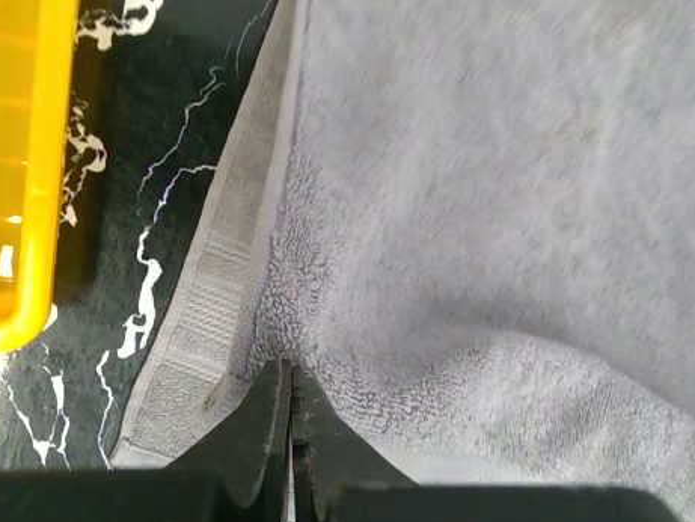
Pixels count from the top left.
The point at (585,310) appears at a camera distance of 350 millimetres.
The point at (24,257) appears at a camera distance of 216 millimetres.
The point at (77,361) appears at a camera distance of 281 millimetres.
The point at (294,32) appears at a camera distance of 281 millimetres.
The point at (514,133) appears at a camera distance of 334 millimetres.
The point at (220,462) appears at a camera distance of 80 millimetres.
